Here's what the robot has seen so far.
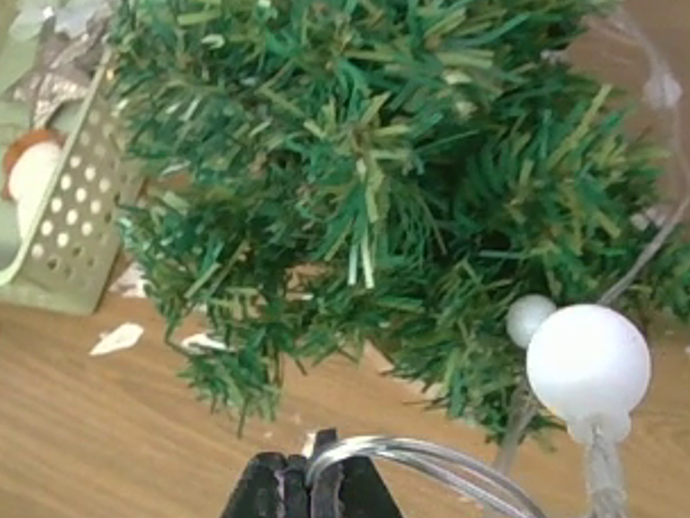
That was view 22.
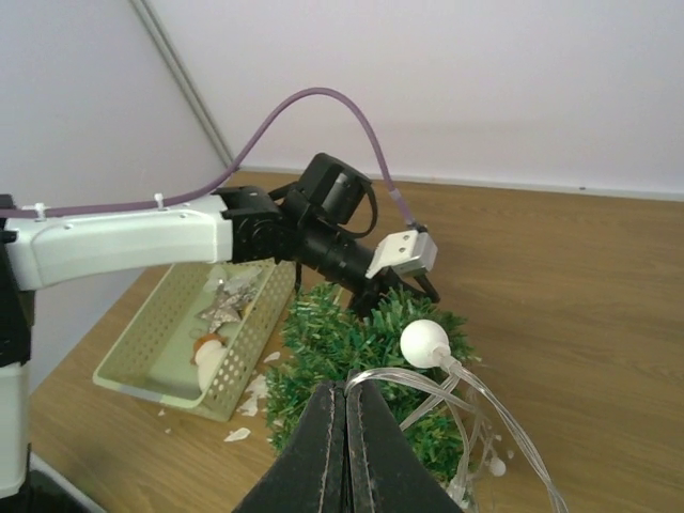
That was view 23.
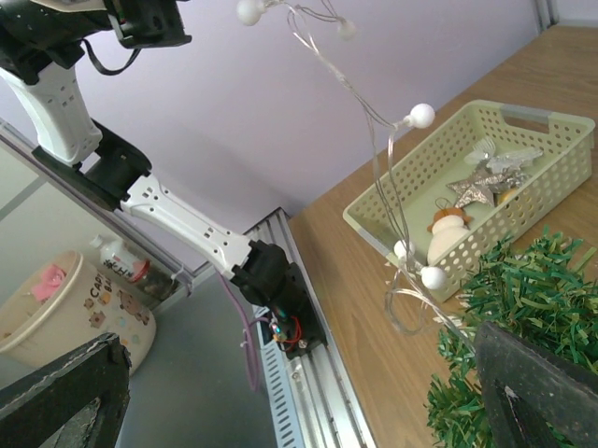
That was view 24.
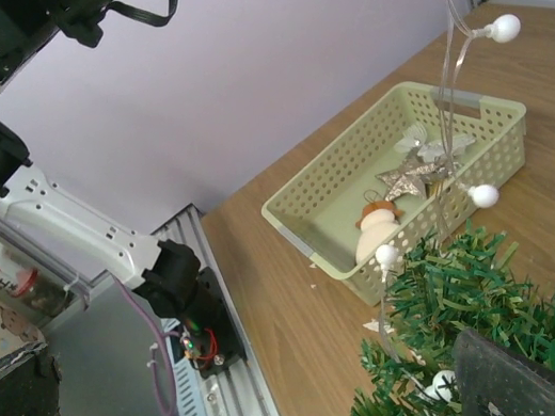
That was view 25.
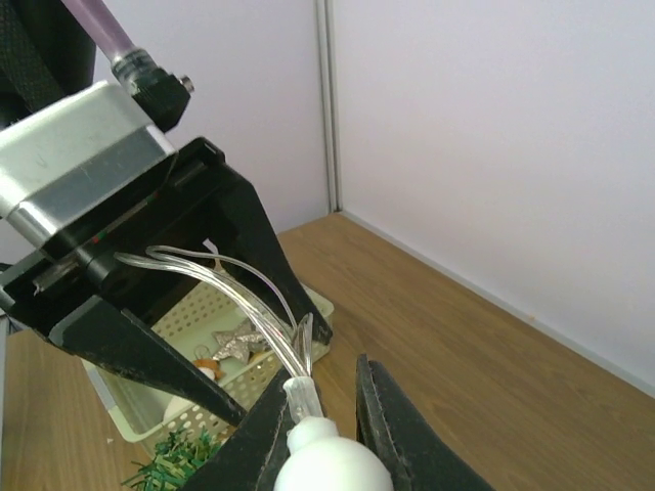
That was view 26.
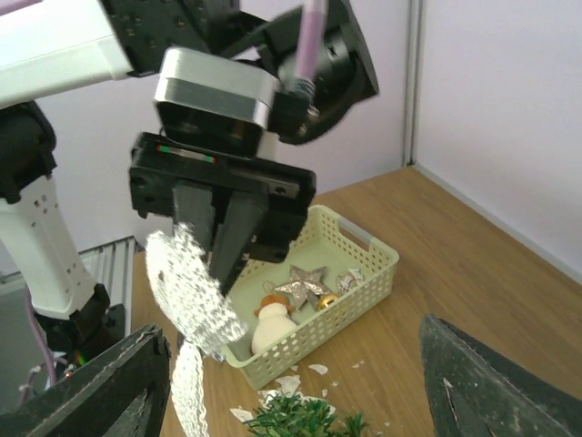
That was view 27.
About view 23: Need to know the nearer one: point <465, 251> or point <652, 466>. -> point <652, 466>
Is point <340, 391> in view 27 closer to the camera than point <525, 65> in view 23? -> yes
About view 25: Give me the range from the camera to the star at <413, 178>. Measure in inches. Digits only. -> 23.2
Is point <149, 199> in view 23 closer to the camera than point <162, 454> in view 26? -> no
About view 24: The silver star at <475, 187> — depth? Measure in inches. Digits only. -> 22.0
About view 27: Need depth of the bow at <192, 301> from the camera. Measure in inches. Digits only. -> 3.9
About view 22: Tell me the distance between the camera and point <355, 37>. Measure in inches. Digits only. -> 8.6
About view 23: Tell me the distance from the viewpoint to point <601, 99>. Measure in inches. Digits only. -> 23.3
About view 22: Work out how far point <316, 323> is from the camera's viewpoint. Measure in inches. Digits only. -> 10.7
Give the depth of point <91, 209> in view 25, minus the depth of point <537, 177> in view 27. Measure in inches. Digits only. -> -3.7
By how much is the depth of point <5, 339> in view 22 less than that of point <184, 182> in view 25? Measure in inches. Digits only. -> 11.1
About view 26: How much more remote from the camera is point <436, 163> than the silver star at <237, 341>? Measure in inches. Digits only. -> 4.3
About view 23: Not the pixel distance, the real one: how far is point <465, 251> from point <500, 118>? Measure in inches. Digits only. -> 9.0
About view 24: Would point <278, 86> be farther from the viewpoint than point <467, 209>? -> yes
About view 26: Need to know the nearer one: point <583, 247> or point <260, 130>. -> point <583, 247>
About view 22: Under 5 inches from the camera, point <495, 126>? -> no
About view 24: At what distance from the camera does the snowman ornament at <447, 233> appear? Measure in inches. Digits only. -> 20.9
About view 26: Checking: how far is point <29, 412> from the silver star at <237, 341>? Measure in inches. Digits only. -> 11.5
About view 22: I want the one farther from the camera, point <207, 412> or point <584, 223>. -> point <207, 412>
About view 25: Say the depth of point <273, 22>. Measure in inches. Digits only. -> 29.9
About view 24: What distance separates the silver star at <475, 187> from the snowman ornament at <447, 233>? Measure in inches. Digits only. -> 3.7
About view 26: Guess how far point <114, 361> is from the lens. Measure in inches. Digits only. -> 5.4
